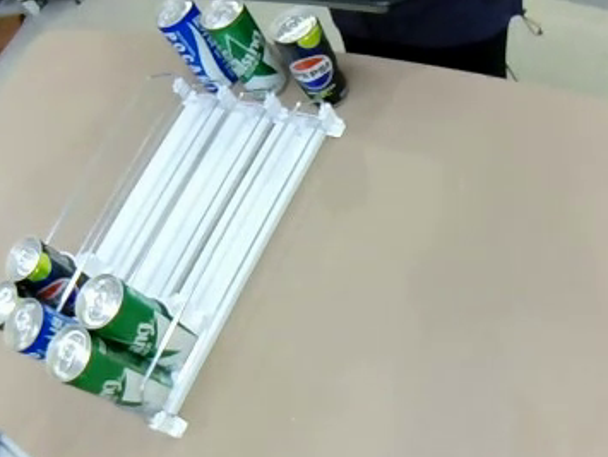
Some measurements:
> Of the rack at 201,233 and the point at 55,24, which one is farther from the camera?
the point at 55,24
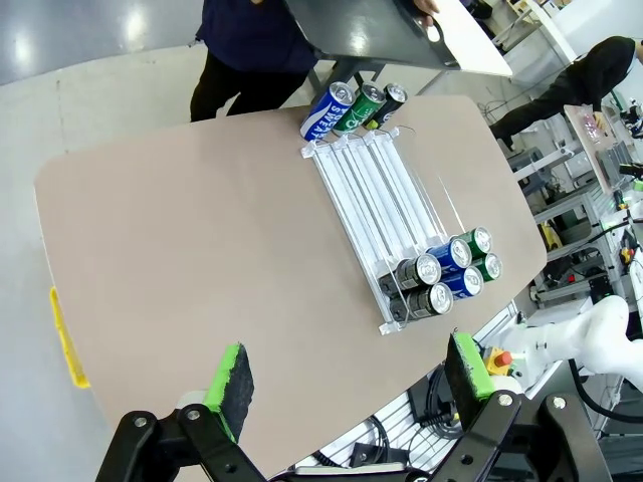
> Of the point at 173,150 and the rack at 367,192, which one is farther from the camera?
the rack at 367,192
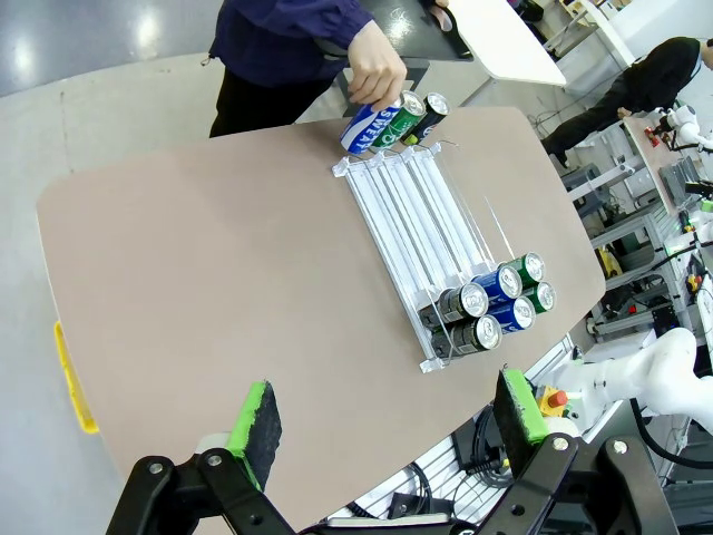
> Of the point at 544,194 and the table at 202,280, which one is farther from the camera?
the point at 544,194
